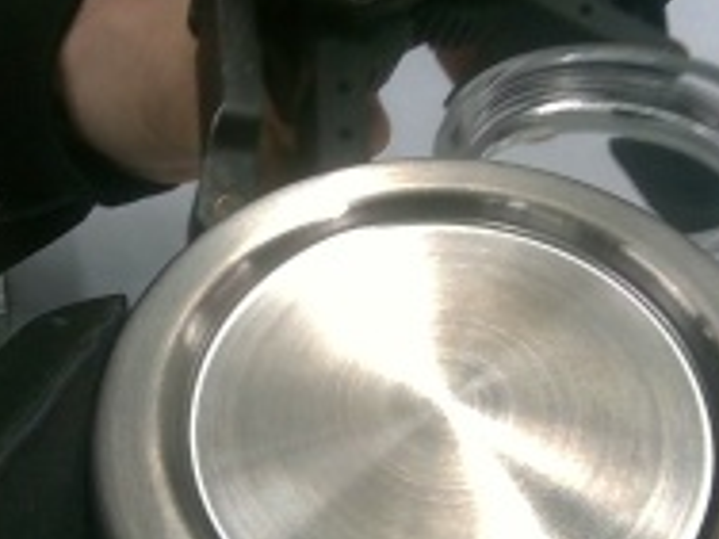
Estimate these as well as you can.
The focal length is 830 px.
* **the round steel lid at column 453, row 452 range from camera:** 3.0 inches.
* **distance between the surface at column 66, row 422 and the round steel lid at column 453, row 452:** 1.4 inches.
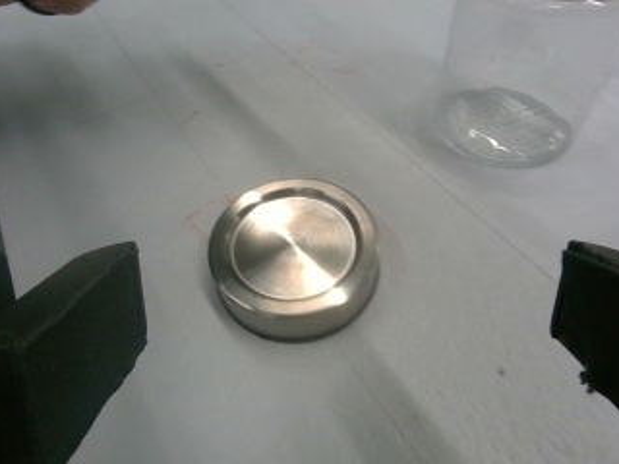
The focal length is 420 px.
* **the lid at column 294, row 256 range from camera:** 6.8 inches.
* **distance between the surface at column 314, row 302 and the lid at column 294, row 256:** 0.9 inches.
